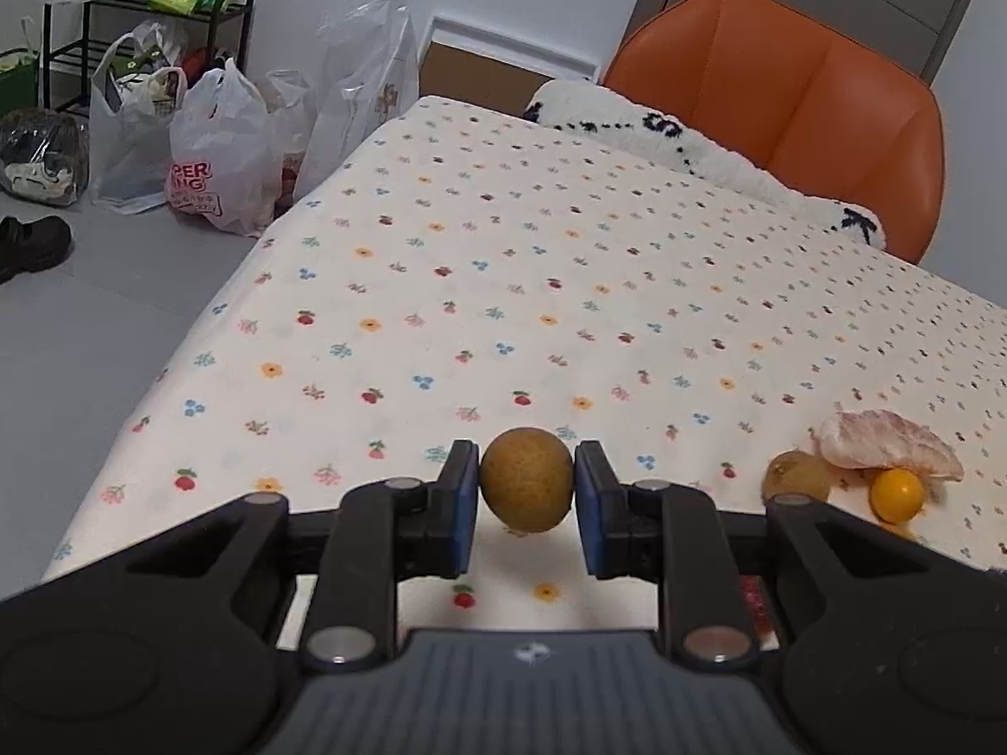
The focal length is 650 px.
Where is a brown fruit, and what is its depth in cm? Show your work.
Location: (525, 468)
Edges: (526, 427), (526, 532)
Apparent size = 532 − 427 = 105 px
Physical size ≈ 2.5 cm
Distance = focal length × physical size ÷ apparent size = 650 × 2.5 ÷ 105 = 15.5 cm
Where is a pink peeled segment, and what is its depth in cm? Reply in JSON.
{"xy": [874, 437], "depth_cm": 26.0}
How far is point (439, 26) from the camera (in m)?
1.570
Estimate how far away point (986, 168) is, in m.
1.270
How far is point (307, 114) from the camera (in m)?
1.483
